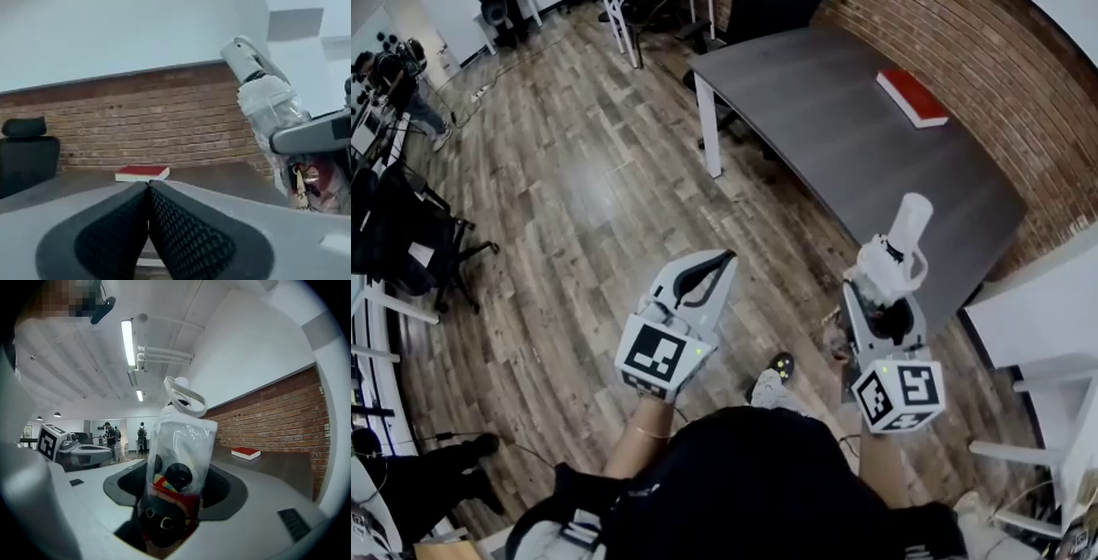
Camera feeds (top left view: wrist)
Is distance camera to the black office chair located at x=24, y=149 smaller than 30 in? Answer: No
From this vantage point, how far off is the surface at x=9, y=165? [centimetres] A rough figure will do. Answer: Approx. 122 cm
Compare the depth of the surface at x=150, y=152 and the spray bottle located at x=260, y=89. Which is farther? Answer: The surface at x=150, y=152
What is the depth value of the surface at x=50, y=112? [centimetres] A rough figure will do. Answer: Approx. 151 cm
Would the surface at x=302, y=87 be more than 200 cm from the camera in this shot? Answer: No
